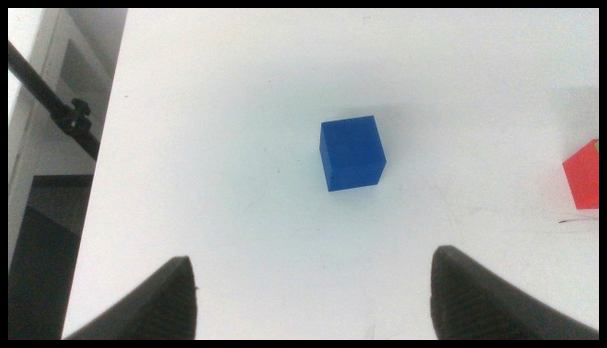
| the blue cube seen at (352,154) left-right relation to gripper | right |
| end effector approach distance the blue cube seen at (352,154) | 10 inches |
